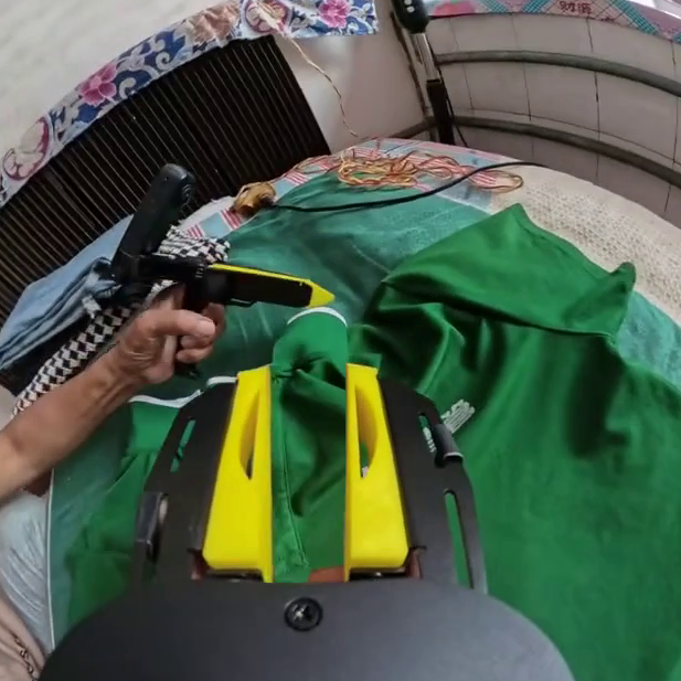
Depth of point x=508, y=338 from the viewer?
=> 30.2 cm.
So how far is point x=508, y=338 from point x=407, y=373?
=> 11.3 cm.
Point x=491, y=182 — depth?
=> 54.9 cm.
